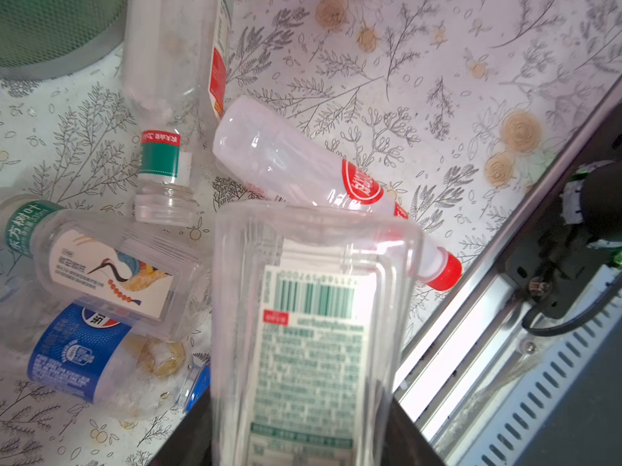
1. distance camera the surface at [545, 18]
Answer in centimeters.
27.0 cm
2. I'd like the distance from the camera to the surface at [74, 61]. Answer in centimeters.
20.9 cm
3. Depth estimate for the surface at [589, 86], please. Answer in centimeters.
26.9 cm
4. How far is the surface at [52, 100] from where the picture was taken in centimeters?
21.4 cm
